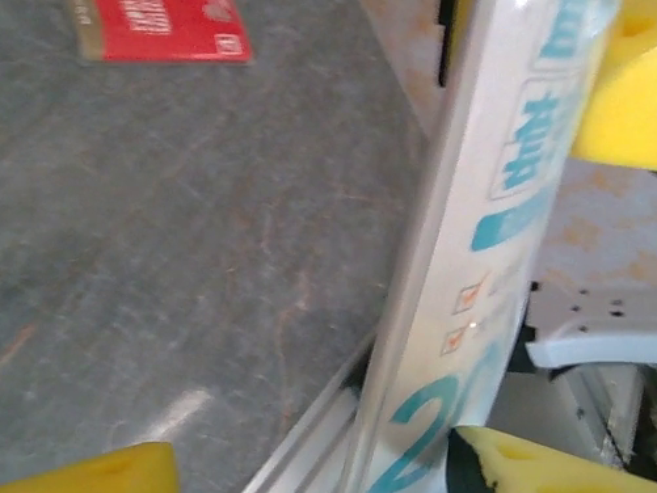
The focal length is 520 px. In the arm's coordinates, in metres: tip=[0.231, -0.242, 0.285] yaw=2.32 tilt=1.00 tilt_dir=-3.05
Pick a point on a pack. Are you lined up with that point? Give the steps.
Pack: pixel (480, 247)
Going straight down, the gripper lands at: (309, 451)
Error right in the image ≈ -0.007 m (measured in the arm's xy plane; from this camera angle, the point appears right of the landing spot)
Error up in the image ≈ 0.028 m
Image right, in the arm's axes = (cos(yaw), sin(yaw)) = (cos(2.32), sin(2.32)) = (-0.681, 0.732)
Image up, in the arm's axes = (-sin(yaw), cos(yaw)) = (-0.732, -0.681)
Move = error right × image right + error up × image up = -0.007 × (-0.681, 0.732) + 0.028 × (-0.732, -0.681) = (-0.016, -0.024) m
Target = tip + move = (0.231, -0.242) + (-0.016, -0.024) = (0.215, -0.266) m
Length of the move = √((-0.016)² + (-0.024)²) = 0.029 m
Lined up (within 0.02 m)? 0.029 ≥ 0.02, so no
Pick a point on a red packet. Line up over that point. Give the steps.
Red packet: pixel (152, 24)
Going straight down, the gripper lands at: (309, 451)
Error right in the image ≈ 0.077 m (measured in the arm's xy plane; from this camera angle, the point appears left of the landing spot)
Error up in the image ≈ 0.304 m
Image right, in the arm's axes = (cos(yaw), sin(yaw)) = (cos(2.32), sin(2.32)) = (-0.681, 0.732)
Image up, in the arm's axes = (-sin(yaw), cos(yaw)) = (-0.732, -0.681)
Move = error right × image right + error up × image up = 0.077 × (-0.681, 0.732) + 0.304 × (-0.732, -0.681) = (-0.275, -0.151) m
Target = tip + move = (0.231, -0.242) + (-0.275, -0.151) = (-0.044, -0.393) m
Length of the move = √((-0.275)² + (-0.151)²) = 0.314 m
Lined up before moving (within 0.02 m)? 0.314 ≥ 0.02, so no
